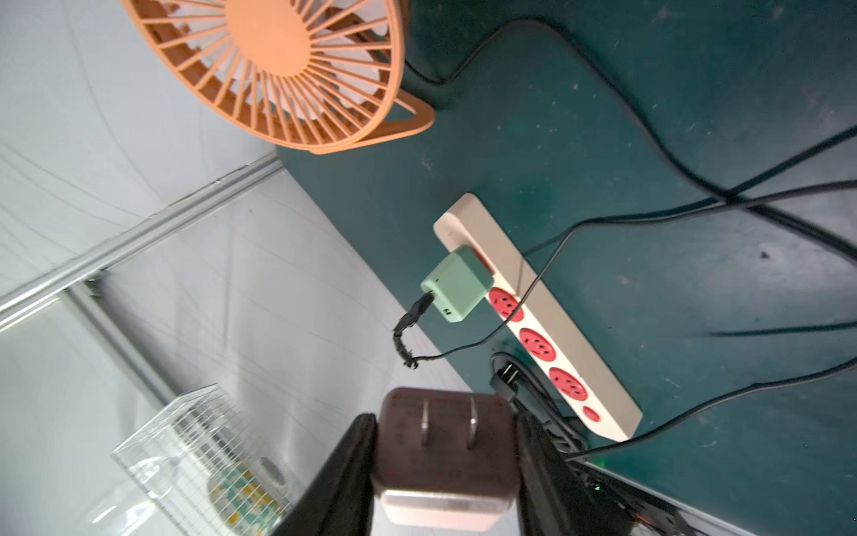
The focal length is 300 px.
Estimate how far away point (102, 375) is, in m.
0.505
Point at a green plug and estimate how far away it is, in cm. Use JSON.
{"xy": [459, 282], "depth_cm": 23.7}
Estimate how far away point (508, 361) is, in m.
0.390
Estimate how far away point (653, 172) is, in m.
0.152
